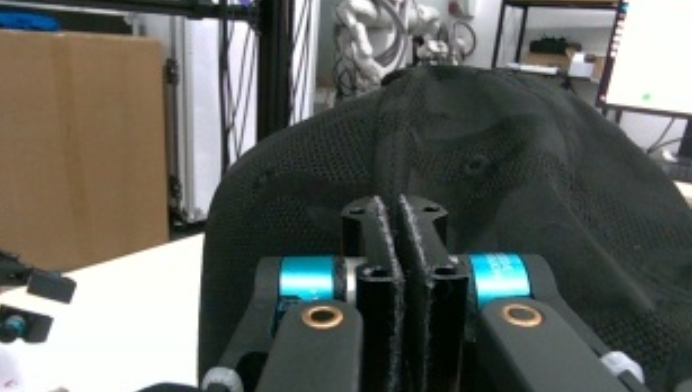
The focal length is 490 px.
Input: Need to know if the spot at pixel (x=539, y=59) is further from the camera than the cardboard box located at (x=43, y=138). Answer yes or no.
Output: Yes
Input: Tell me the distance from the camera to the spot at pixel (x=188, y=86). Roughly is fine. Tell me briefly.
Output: Maybe 7 feet.
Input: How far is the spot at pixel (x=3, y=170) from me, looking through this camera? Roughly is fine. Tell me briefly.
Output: I'd say 6 feet.
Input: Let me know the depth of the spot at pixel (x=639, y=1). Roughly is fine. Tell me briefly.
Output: 5 feet or so.
